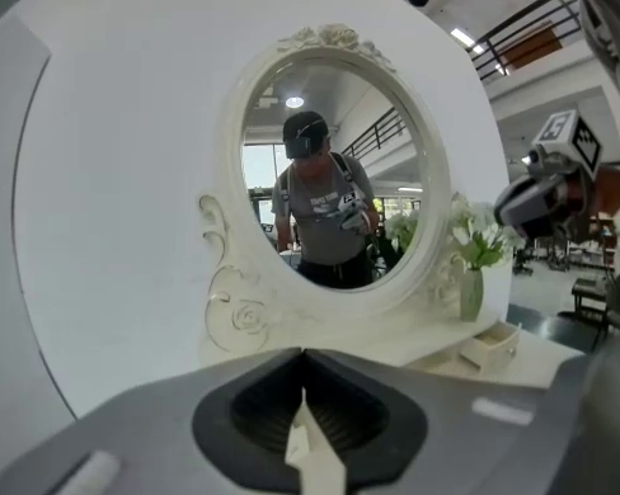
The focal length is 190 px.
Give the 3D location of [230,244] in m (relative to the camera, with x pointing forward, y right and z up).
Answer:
(0.309, -0.134, 0.006)

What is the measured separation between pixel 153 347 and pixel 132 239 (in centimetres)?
23.1

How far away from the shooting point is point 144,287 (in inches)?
11.26

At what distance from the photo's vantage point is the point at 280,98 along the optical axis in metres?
0.350

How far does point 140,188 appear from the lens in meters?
0.273

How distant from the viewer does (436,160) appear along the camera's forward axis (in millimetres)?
456

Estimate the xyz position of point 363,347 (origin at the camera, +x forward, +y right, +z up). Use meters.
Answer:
(0.384, 0.121, -0.217)

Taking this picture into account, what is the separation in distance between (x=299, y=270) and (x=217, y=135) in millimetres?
292

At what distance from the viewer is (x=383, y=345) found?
377 millimetres

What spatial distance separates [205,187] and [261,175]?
103 mm

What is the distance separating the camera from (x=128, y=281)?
0.277m

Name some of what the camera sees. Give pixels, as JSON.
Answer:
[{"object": "oval mirror", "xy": [333, 170]}]

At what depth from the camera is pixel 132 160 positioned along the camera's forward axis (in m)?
0.266

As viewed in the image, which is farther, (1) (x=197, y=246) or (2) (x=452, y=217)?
(2) (x=452, y=217)

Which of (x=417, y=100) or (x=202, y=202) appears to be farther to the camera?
(x=417, y=100)

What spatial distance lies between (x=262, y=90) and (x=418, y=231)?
49.2 cm

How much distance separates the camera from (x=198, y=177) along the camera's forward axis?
0.965ft
